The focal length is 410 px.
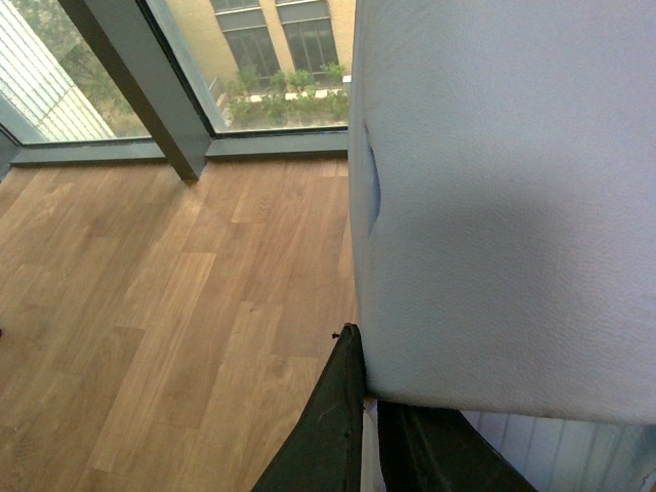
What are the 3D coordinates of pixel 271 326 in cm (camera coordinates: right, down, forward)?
(-11.7, 15.7, 84.7)

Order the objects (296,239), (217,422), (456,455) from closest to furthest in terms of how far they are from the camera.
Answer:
(456,455)
(217,422)
(296,239)

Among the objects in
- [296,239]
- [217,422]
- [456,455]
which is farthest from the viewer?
[296,239]

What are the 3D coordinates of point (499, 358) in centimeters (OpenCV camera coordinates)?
(2.8, 1.7, 6.6)

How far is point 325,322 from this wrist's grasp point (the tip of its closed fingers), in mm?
739

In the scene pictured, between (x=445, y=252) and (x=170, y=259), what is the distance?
1041 millimetres

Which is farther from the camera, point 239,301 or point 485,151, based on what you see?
point 239,301

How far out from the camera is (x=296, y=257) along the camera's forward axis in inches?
37.33

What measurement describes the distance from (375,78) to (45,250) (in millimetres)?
1334

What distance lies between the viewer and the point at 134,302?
0.963 meters

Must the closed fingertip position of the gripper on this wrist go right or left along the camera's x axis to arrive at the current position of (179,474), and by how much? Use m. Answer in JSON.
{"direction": "left", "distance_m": 0.265}

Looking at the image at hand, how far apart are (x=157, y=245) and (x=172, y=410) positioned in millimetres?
458

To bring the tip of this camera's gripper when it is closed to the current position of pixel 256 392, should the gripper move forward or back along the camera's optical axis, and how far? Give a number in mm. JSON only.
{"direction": "forward", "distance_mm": 662}

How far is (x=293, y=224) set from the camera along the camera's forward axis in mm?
1013

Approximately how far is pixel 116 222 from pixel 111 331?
36.9 centimetres

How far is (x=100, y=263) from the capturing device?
3.501 feet

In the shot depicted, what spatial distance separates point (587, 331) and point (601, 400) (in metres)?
0.010

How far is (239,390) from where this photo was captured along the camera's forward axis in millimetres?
773

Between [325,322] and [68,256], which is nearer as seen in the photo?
[325,322]

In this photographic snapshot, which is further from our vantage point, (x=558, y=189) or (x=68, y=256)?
(x=68, y=256)

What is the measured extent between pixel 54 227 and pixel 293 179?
732 mm

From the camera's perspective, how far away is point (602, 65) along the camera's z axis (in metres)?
0.069

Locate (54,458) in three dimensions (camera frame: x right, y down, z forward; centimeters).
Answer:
(-51.9, 39.6, 77.1)

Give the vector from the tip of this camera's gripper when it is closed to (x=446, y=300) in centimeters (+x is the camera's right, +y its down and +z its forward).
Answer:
(1.1, -1.3, -3.3)

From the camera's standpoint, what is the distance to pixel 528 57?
0.072 metres

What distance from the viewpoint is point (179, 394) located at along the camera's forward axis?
2.603 feet

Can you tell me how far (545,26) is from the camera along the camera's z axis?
73 millimetres
